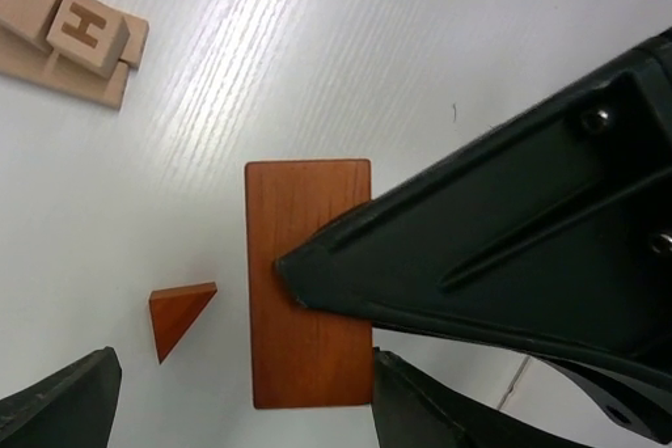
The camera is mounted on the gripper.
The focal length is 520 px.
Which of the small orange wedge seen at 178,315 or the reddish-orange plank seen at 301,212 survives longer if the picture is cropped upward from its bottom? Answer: the reddish-orange plank
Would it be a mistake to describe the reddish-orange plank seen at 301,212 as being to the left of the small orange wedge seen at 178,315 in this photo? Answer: yes
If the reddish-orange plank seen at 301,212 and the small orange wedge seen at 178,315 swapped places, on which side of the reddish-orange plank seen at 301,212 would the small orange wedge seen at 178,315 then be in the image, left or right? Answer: right
